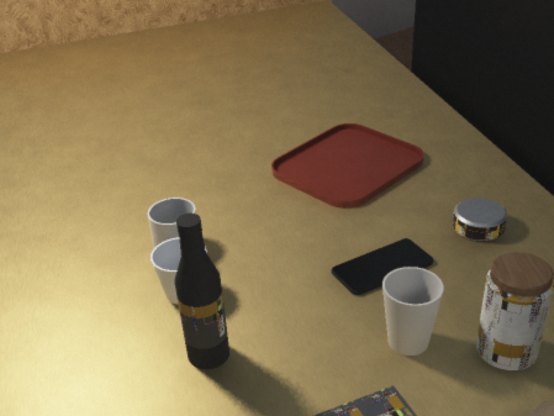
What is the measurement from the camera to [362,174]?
138.2 centimetres

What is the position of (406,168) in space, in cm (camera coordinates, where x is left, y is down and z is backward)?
(-24.2, -7.3, -136.9)

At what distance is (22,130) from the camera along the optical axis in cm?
162.2

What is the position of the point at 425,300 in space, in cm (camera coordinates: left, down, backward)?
(-20.4, 12.8, -99.8)

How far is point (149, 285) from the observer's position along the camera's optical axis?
3.750ft

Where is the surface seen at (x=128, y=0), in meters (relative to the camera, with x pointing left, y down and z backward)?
(0.417, -0.582, -2.054)

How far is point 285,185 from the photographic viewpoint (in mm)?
1369

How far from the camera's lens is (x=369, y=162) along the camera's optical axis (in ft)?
4.653

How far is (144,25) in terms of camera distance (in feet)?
6.900

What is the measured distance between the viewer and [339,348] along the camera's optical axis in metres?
1.007

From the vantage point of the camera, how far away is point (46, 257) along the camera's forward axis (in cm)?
122.0

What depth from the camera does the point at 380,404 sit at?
0.906 m

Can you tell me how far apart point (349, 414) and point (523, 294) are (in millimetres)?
259
